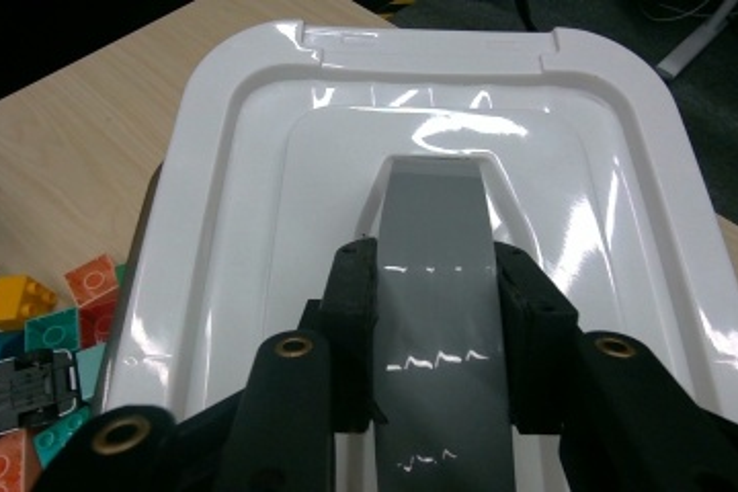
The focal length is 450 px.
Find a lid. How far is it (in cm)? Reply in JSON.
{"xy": [263, 154], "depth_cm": 15.7}
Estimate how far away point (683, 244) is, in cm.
12.3
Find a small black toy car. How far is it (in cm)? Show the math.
Pixel: (11, 386)
Edge pixels: (6, 359), (22, 427)
Apparent span = √((22 - 6)² + (427 - 359)²) = 70 px
Physical span ≈ 4.0 cm
Depth = focal length × physical span / apparent span = 450 × 4.0 / 70 = 25.7 cm
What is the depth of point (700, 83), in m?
1.49
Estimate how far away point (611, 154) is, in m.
0.15
